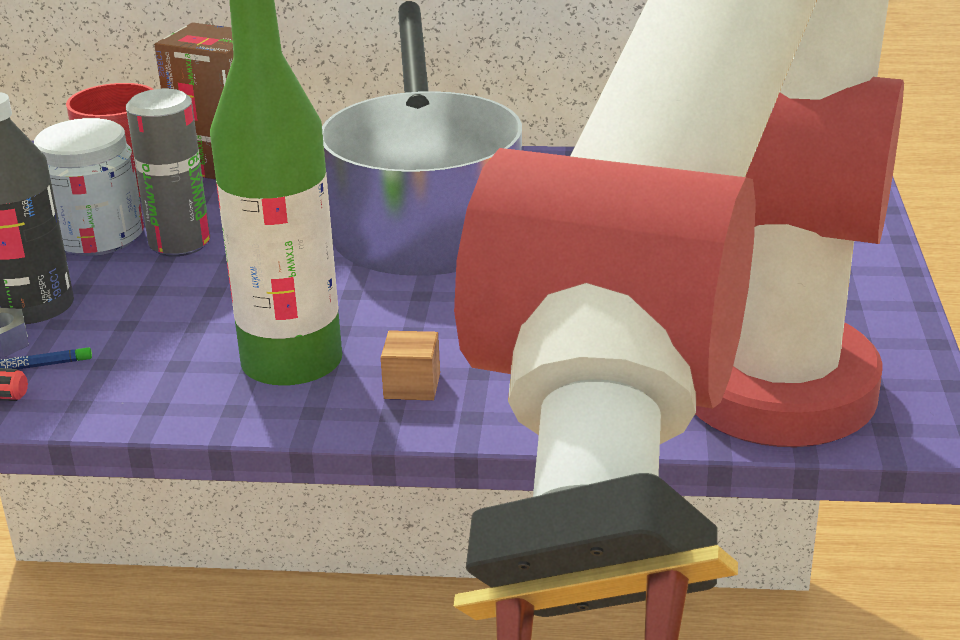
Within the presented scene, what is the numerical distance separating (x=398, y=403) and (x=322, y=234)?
5.15 inches

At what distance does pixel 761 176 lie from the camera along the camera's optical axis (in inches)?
34.30

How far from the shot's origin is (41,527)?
75.39 inches

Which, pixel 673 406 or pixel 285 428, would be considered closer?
pixel 673 406

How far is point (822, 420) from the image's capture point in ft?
3.069

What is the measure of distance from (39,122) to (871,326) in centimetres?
98.1

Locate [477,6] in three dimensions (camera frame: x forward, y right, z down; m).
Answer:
(1.492, -0.003, -0.330)

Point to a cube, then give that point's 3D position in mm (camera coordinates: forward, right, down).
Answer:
(410, 365), at (994, -49, 32)

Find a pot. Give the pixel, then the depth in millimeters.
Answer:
(410, 137), 1280 millimeters

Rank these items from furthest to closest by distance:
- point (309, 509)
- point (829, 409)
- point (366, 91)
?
point (309, 509) > point (366, 91) > point (829, 409)

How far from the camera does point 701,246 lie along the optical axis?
0.588 metres

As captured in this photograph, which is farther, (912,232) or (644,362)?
(912,232)

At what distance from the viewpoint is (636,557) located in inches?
21.54

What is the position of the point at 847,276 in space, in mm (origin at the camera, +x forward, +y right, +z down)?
(931, 241, -29)

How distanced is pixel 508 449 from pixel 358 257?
29.2 centimetres

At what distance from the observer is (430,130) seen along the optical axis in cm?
127.8

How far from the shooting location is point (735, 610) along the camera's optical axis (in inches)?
71.87

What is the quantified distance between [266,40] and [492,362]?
373mm

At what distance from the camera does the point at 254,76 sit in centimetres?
93.0
